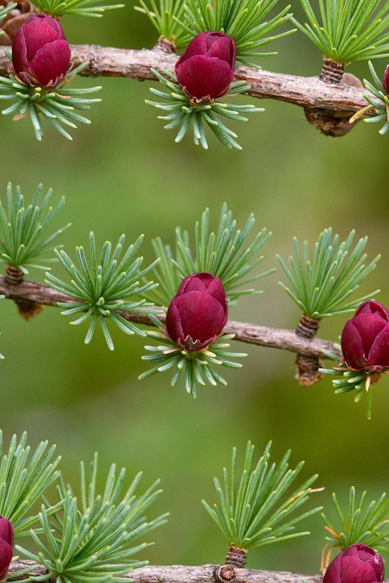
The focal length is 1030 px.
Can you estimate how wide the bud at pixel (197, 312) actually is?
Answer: 0.9 cm
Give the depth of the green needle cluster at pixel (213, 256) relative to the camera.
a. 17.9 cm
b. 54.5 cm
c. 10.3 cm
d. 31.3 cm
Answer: a
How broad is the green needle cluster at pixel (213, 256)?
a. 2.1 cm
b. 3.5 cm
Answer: a
